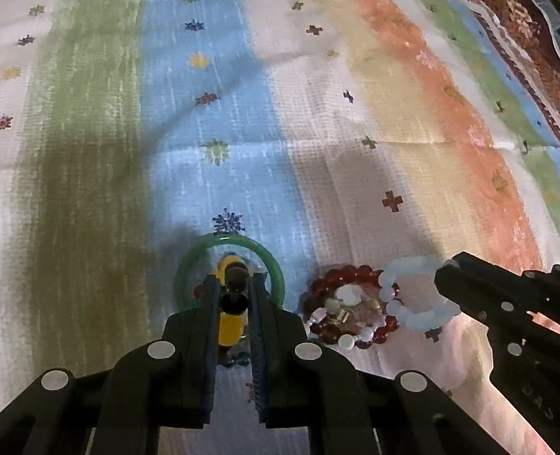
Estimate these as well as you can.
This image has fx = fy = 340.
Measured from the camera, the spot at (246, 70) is 30.4 centimeters away.
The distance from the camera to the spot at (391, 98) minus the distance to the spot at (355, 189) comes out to 6.6 centimeters.
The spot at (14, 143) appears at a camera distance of 20.8 centimeters.
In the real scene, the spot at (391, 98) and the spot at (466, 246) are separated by 17.6 centimeters, point to point.
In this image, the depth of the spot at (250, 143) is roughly 27.0 centimeters.
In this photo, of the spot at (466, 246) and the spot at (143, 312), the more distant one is the spot at (466, 246).
